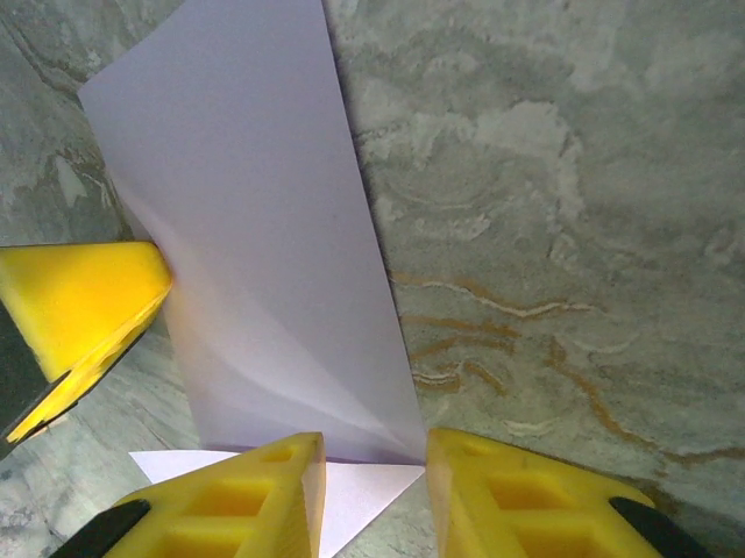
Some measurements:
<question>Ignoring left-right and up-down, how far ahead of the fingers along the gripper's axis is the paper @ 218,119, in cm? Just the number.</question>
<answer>3.7</answer>
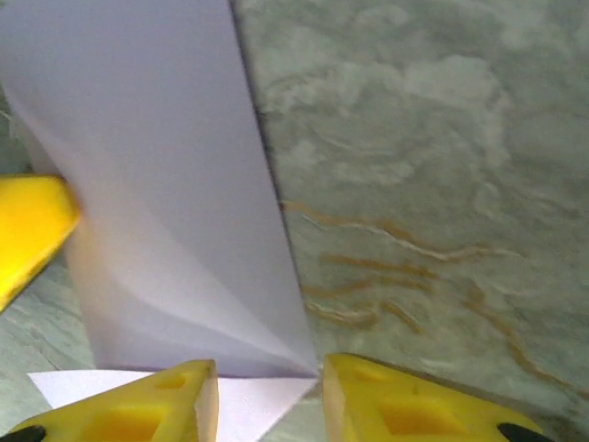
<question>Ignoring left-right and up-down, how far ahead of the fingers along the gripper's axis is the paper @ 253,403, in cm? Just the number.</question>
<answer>1.5</answer>
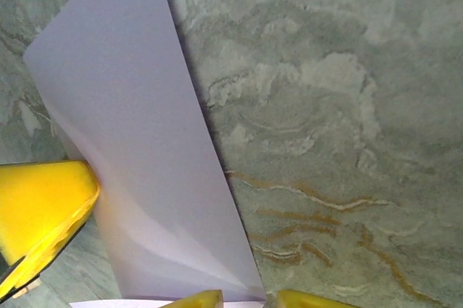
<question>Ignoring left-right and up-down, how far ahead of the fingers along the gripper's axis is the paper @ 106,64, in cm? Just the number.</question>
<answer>4.1</answer>
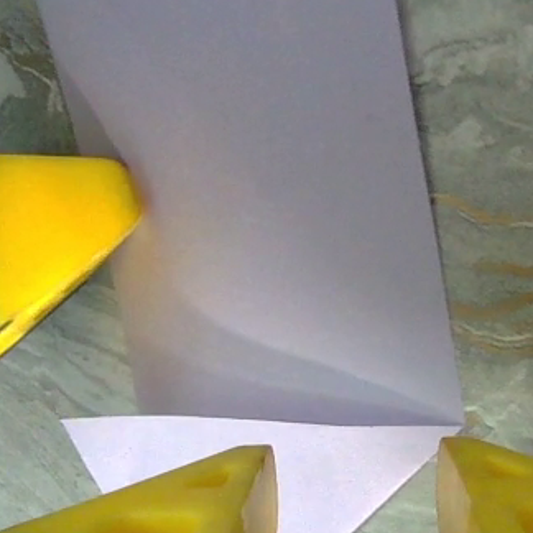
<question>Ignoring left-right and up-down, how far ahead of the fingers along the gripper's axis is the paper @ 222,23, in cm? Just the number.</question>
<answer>5.6</answer>
